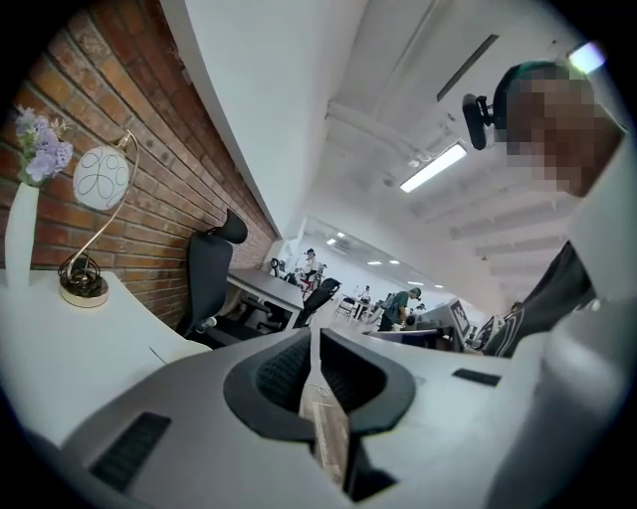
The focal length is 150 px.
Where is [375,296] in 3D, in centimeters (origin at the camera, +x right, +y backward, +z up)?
(204.0, -504.1, -152.0)

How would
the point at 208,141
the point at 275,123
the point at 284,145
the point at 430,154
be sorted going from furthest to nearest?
1. the point at 430,154
2. the point at 284,145
3. the point at 275,123
4. the point at 208,141

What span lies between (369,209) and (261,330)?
10.424ft

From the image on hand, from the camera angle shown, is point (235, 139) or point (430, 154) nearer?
point (235, 139)

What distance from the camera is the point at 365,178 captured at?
2720 mm

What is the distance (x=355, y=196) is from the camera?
322.9 cm

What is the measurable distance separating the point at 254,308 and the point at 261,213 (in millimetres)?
1019

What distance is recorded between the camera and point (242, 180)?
0.939 metres

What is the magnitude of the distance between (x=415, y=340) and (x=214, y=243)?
989 millimetres

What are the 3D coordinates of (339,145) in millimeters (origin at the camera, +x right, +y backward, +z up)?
(363, -2192, 1831)

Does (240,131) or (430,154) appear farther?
(430,154)

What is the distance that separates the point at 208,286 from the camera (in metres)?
0.755

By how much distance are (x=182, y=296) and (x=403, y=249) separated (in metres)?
3.916

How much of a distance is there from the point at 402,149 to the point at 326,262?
386.4cm

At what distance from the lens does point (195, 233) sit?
60.8 cm

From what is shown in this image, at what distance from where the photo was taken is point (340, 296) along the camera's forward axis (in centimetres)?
496.2

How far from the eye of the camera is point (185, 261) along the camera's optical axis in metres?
0.706

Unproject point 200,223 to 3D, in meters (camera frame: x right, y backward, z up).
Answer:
(-0.675, -0.725, 0.179)

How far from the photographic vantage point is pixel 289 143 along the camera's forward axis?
1.027m

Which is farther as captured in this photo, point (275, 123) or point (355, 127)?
point (355, 127)

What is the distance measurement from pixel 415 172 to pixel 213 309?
109.70 inches

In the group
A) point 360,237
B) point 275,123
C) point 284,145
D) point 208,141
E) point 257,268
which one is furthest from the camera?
point 360,237

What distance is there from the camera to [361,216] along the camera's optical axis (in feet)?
10.608
